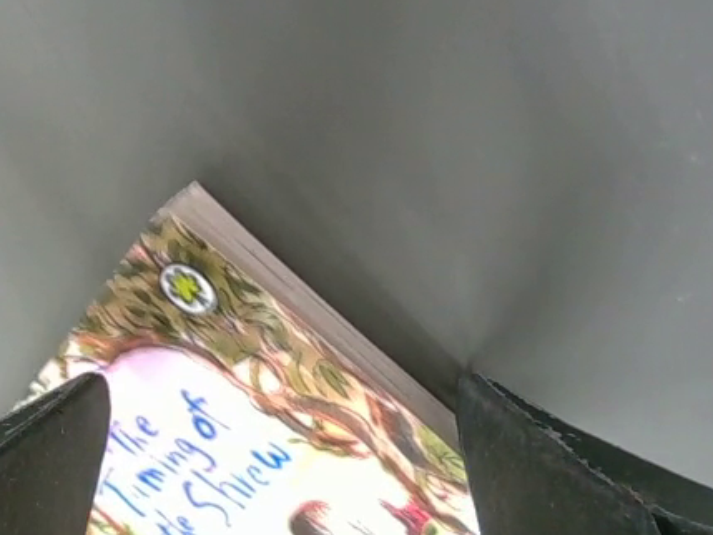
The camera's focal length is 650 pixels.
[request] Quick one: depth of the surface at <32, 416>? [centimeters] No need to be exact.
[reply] approx. 11 cm
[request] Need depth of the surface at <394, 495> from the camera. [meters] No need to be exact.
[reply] approx. 0.16 m
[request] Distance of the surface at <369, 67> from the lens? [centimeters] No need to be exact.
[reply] approx. 13 cm
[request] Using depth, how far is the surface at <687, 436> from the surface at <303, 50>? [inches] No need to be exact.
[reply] approx. 5 in
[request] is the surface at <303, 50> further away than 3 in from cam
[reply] yes
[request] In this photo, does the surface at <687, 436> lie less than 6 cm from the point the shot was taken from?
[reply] no
